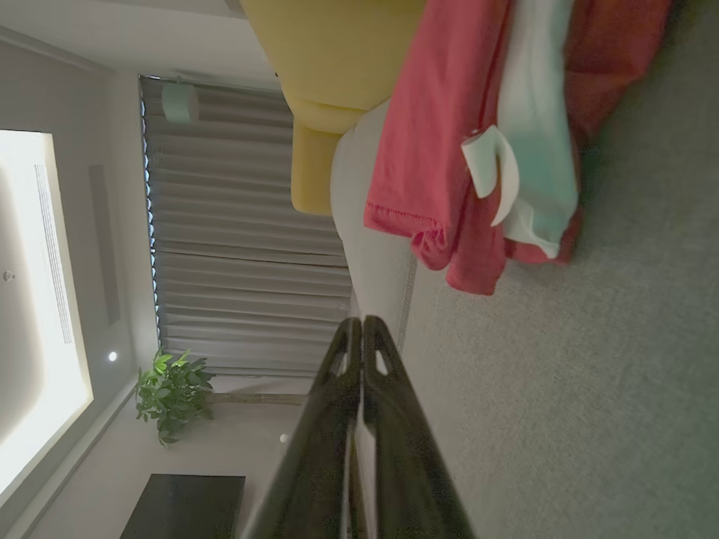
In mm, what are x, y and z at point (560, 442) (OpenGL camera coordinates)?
(87, -75, -153)

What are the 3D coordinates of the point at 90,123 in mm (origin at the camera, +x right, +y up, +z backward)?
(-2160, 1169, -2995)

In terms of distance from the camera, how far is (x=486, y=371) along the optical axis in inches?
8.45

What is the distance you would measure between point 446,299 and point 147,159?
3.819 m

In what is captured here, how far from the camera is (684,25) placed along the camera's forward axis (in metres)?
0.122

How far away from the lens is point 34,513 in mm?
2252

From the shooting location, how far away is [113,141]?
129.66 inches

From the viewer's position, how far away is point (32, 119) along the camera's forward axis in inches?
94.14

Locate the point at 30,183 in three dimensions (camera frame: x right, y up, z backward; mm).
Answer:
(-2164, 571, -2404)

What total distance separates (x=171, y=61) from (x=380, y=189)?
9.712 feet

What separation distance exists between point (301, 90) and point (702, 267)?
4.426 ft

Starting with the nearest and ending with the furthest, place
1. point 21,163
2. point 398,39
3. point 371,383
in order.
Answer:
point 371,383 < point 398,39 < point 21,163

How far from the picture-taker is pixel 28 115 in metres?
2.343

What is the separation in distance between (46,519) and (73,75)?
3.155 metres

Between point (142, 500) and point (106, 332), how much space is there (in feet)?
5.408

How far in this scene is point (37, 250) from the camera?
8.228ft

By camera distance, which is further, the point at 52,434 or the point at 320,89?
the point at 52,434

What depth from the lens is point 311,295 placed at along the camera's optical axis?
3914 mm

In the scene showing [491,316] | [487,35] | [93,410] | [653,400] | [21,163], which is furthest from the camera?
[93,410]

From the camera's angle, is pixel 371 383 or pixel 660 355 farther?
pixel 660 355

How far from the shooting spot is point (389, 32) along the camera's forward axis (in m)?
0.566

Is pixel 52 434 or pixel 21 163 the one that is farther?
pixel 52 434

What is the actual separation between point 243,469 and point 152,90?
330.2 cm
